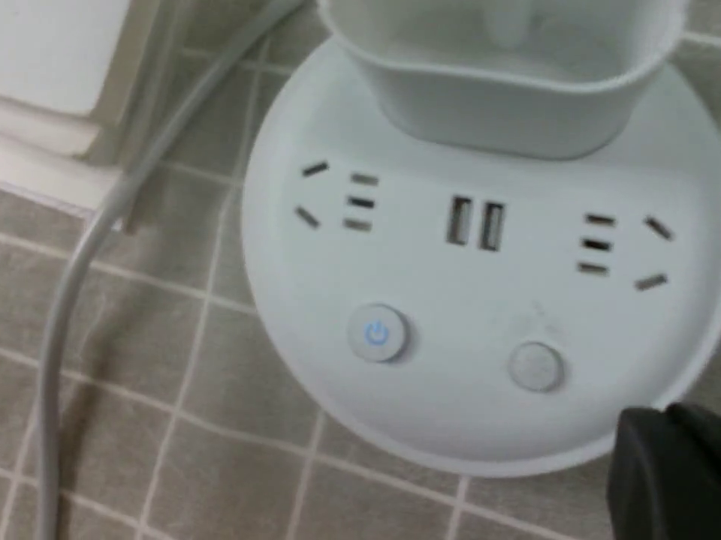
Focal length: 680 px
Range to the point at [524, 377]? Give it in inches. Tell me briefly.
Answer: Somewhere near 7.3 inches.
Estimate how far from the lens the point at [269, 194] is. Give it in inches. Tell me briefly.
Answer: 8.1 inches from the camera.
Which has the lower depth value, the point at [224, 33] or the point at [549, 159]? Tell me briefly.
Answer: The point at [549, 159] is the nearer one.
